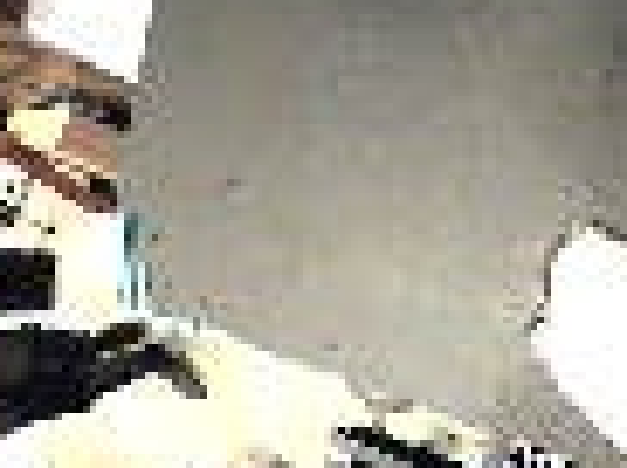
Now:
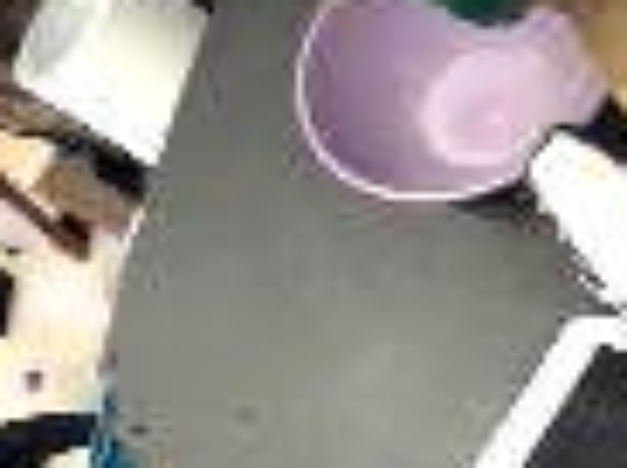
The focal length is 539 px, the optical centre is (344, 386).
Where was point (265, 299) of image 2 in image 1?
[243, 93]
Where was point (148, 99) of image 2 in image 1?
[133, 10]
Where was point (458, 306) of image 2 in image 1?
[384, 39]
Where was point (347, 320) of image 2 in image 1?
[305, 81]
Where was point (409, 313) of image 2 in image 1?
[350, 57]
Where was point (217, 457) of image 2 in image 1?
[219, 233]
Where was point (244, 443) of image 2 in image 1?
[239, 210]
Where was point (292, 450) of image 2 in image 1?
[276, 198]
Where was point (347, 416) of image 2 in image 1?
[314, 152]
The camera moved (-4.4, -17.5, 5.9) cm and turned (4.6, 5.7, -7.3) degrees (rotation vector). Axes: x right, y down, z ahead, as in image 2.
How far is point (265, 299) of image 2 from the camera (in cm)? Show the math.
Match in image 1: (243, 93)
Lens distortion: too large to triangulate
Depth ≈ 39.6 cm
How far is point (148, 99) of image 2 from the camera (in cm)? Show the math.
Match in image 1: (133, 10)
Lens distortion: too large to triangulate
Depth ≈ 79.6 cm
